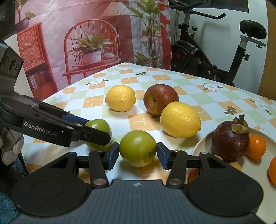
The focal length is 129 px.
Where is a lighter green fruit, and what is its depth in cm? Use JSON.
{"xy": [138, 148], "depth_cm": 12.3}
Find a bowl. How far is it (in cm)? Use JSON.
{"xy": [204, 143], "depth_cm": 16.0}
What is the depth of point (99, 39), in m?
0.776
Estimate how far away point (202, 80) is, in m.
0.398
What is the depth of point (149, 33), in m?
0.908
